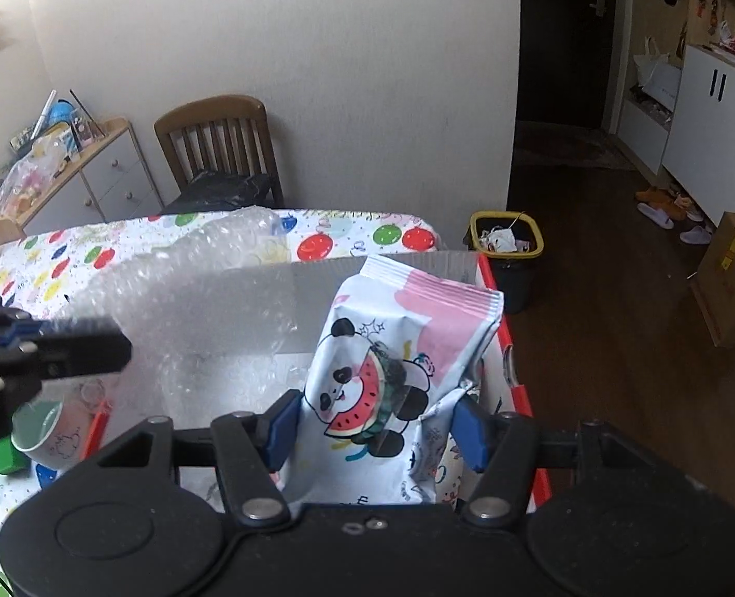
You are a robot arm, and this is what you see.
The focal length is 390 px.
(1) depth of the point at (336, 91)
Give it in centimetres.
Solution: 101.1 centimetres
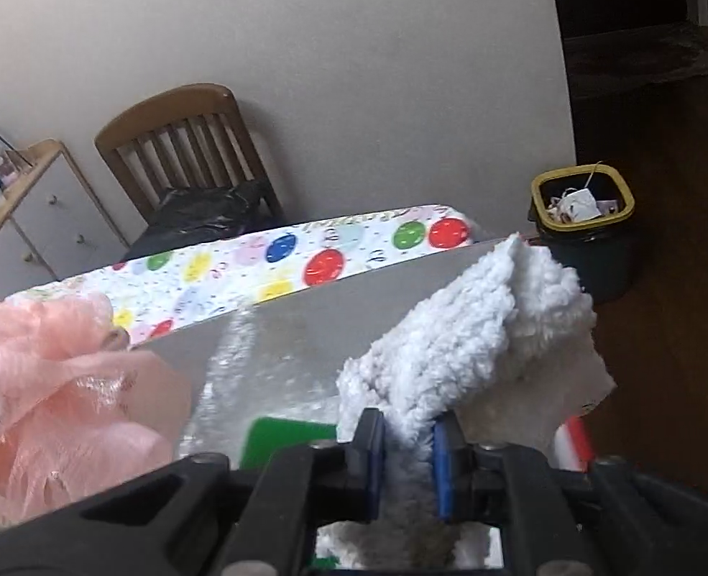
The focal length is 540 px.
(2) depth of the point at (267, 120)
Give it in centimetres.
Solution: 122.9 centimetres
